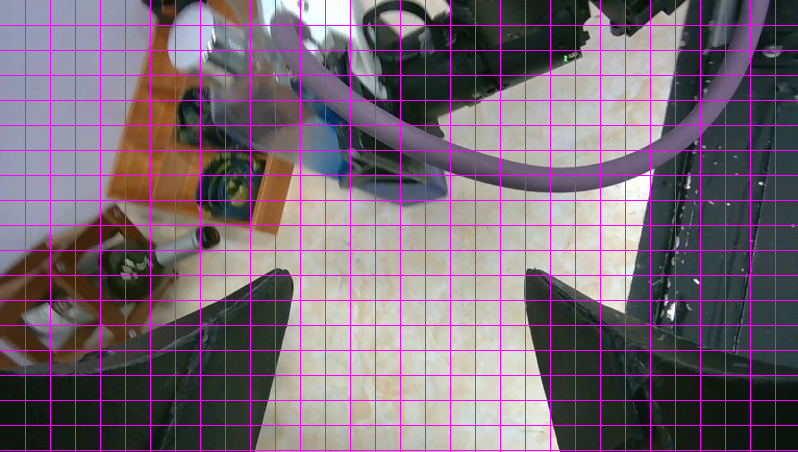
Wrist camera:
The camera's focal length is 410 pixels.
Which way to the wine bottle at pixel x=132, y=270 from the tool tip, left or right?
Left
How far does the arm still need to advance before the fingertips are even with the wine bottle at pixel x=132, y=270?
17.8 cm
